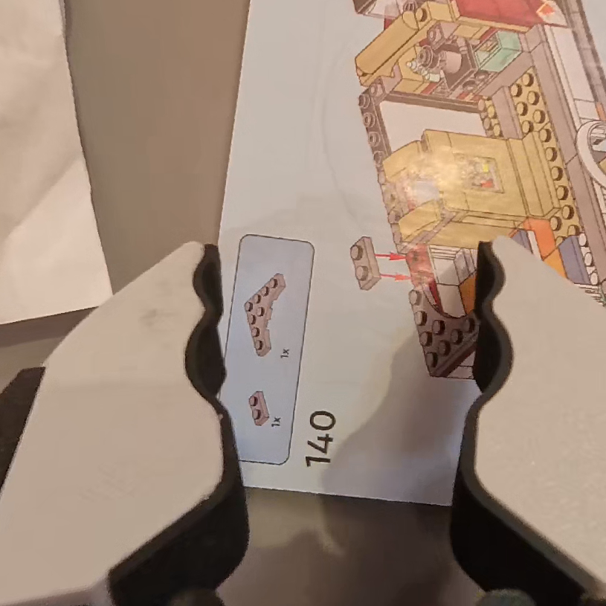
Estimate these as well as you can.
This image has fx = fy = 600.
Give the depth of the surface at (516, 381) relative to the camera. I'd estimate 0.085 m.
How far is the surface at (274, 111) from me, looking through this camera? About 0.150 m.
How far off is the surface at (528, 575) from the surface at (577, 603)? My estimate is 0.006 m.
How far does the camera sit from the surface at (577, 603)? Maybe 0.062 m.
If I'm looking through this camera, how far away is the surface at (367, 1)? Maybe 0.150 m.
Find the real distance, not the image one, between the surface at (274, 111) and the surface at (516, 381). 0.096 m
Which is farther away in this picture, the surface at (193, 152) or the surface at (528, 575)? The surface at (193, 152) is the more distant one.
